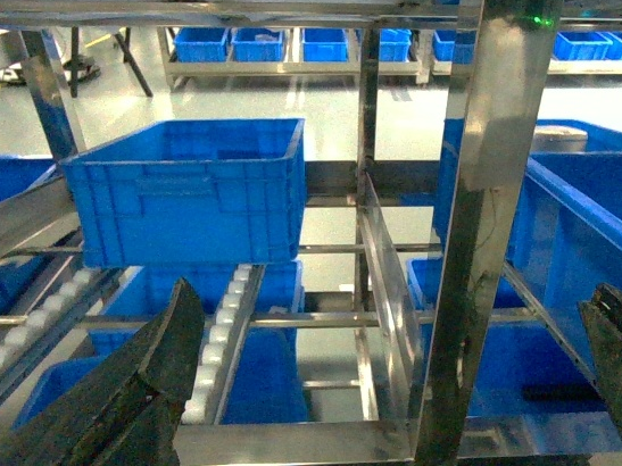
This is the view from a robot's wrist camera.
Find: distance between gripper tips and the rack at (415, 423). Approximately 31.6 cm
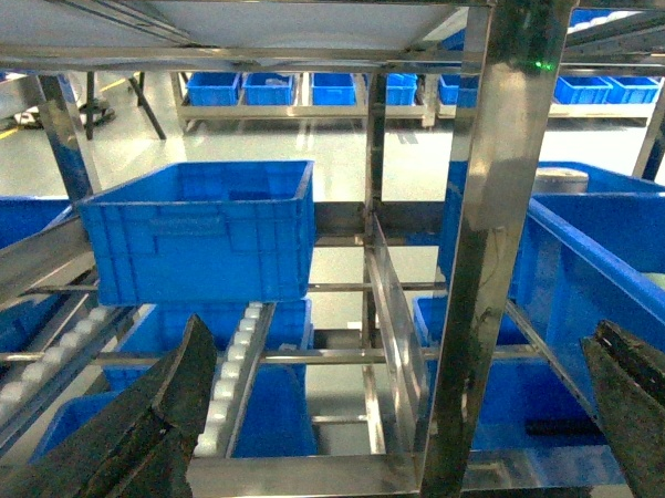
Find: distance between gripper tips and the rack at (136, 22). Approximately 30.1 cm
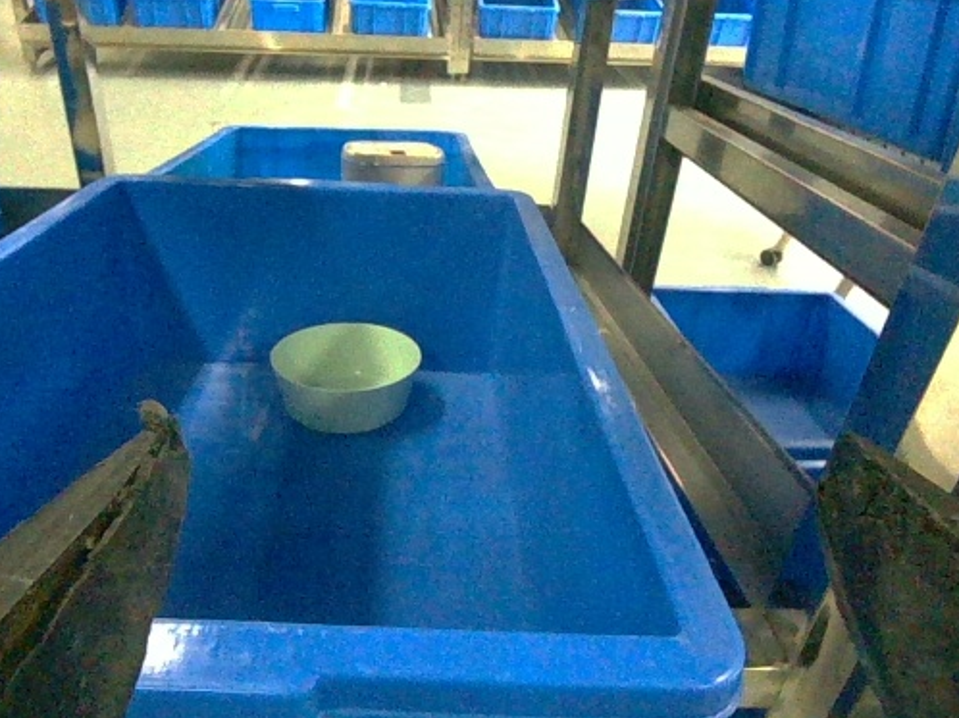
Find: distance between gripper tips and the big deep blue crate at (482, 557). Approximately 40.8 cm
